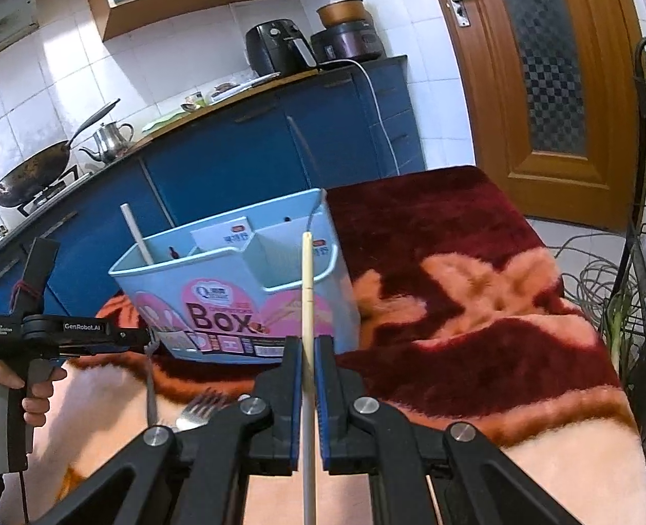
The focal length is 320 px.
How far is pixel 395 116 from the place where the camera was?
130.2 cm

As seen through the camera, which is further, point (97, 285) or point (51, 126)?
point (51, 126)

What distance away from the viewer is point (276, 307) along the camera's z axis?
0.685ft

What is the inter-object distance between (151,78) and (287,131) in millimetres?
682

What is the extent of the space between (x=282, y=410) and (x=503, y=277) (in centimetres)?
23.2

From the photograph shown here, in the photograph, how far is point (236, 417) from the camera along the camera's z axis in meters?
0.073

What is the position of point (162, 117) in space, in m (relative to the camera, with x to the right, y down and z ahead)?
(-0.626, -0.574, 1.029)

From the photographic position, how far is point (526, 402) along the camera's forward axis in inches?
5.76

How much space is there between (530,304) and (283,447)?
231mm

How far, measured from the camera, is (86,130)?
0.862 meters

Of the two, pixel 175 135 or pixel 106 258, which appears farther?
pixel 175 135

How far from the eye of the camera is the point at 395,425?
0.073 meters

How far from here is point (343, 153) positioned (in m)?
1.137

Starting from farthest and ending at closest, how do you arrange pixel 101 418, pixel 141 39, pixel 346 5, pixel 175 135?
pixel 346 5
pixel 141 39
pixel 175 135
pixel 101 418

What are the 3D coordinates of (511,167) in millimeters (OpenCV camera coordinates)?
(828, -411, 1156)

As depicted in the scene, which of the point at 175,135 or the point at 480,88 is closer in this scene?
the point at 175,135

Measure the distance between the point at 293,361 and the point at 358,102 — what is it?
123.1 cm

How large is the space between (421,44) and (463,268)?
4.508ft

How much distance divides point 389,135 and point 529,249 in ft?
3.925

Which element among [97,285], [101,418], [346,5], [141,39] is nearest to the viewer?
[101,418]

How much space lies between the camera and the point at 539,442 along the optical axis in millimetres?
123

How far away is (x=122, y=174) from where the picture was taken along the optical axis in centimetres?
64.4

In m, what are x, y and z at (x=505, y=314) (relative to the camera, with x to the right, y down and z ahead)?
(0.149, 0.042, 0.223)
